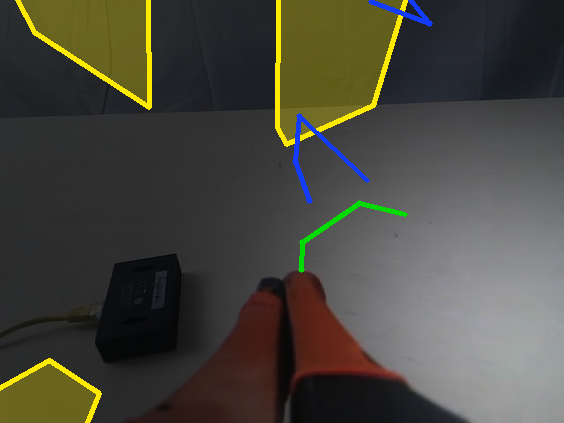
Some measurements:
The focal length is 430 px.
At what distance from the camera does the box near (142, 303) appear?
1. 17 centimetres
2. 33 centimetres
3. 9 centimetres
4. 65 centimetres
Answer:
2
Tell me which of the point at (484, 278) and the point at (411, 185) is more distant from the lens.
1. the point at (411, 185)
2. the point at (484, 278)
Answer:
1
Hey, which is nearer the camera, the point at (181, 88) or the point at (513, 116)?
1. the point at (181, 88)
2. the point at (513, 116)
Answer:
2
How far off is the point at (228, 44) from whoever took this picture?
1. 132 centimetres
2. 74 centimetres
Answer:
2
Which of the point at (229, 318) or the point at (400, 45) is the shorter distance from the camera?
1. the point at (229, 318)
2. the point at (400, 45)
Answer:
1
